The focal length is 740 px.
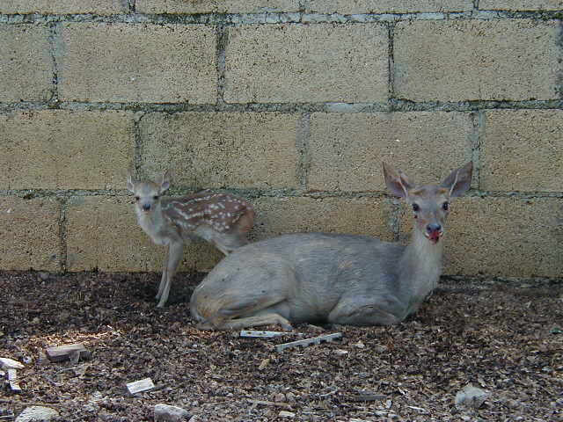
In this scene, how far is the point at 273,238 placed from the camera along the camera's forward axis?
5504mm

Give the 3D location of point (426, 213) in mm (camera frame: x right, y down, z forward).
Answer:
(980, 15, 5023)

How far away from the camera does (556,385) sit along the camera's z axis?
393 cm

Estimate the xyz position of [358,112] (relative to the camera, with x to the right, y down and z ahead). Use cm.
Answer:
(61, -78, 586)

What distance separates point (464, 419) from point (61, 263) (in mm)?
3792

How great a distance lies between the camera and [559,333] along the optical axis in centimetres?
490

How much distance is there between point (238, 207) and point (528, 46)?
2.55 metres

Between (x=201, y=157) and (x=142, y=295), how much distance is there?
1.20m

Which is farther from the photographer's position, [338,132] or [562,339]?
[338,132]

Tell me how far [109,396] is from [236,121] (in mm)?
2733

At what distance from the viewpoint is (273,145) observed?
593cm

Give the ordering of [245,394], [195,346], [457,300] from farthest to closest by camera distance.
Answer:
[457,300] → [195,346] → [245,394]

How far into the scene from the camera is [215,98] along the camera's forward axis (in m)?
5.94

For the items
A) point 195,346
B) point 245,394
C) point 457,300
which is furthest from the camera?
point 457,300

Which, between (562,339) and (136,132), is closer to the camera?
(562,339)

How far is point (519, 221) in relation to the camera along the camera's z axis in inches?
230

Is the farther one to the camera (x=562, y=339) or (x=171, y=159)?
(x=171, y=159)

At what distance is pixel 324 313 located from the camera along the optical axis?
17.3 ft

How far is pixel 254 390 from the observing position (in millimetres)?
3885

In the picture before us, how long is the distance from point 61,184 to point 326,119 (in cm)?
224

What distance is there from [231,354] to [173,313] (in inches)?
44.7

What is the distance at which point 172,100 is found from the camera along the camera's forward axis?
598 cm

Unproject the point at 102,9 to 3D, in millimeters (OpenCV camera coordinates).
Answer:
(-1428, -1610, 5914)
